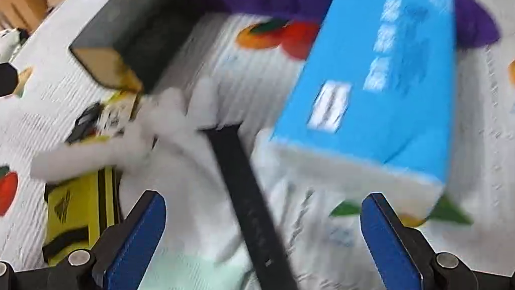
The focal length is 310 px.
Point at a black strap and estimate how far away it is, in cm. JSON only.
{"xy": [251, 225], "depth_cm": 17.3}
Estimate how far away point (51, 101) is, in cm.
30.3
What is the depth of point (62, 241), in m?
0.15
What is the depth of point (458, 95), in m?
0.20
